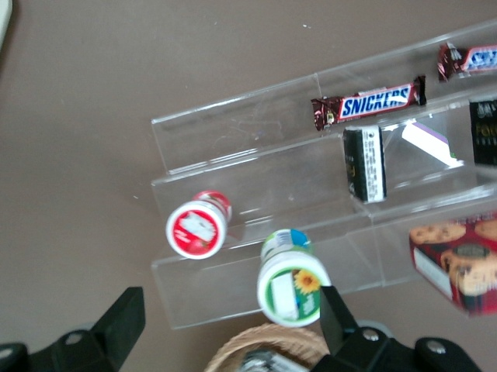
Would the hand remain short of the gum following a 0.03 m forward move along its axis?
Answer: yes
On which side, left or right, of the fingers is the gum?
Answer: right
